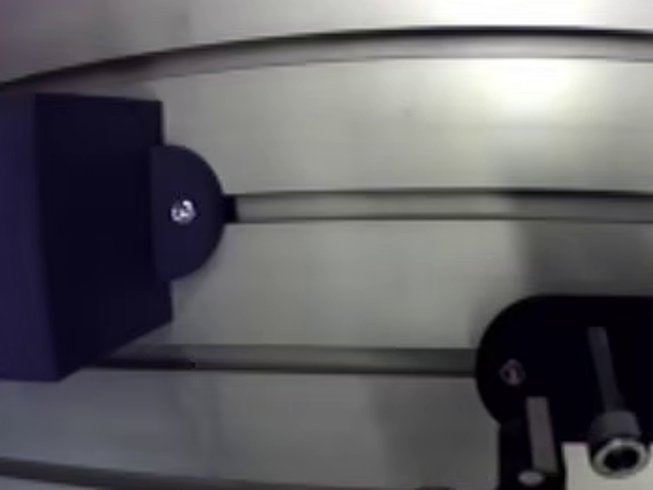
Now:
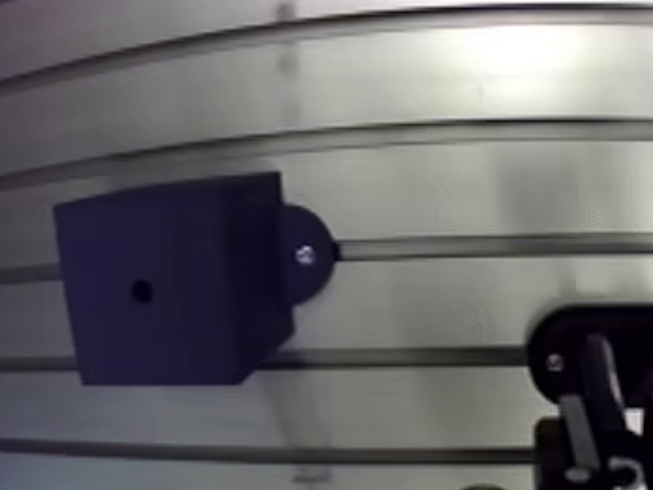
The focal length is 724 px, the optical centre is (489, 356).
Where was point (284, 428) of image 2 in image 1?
[163, 448]
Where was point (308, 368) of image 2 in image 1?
[194, 370]
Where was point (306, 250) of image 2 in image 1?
[185, 205]
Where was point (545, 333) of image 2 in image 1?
[503, 331]
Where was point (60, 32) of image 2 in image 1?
out of view
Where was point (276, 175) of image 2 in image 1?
[157, 105]
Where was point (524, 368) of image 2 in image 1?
[470, 381]
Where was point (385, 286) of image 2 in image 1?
[290, 258]
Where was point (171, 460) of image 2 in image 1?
[37, 479]
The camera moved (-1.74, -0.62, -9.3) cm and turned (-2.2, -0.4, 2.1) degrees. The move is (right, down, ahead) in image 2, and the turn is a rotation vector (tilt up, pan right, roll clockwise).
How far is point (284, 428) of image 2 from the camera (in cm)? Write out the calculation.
Same point in image 1: (163, 448)
Lens distortion: too large to triangulate
Depth ~ 34.0 cm
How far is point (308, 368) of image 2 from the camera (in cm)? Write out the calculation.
Same point in image 1: (194, 370)
Lens distortion: too large to triangulate
Depth ~ 33.0 cm
